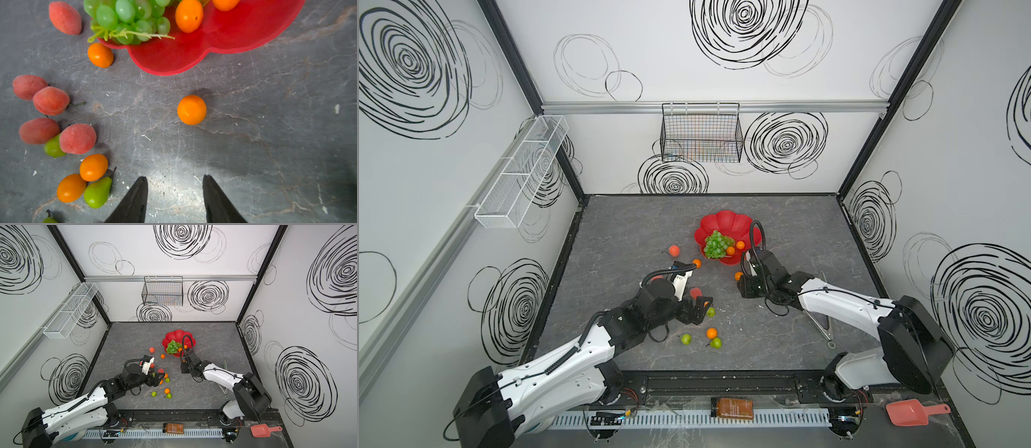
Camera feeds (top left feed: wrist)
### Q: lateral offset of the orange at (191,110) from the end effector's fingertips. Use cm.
Right: 2.0cm.

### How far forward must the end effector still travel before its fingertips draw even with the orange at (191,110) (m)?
0.056m.

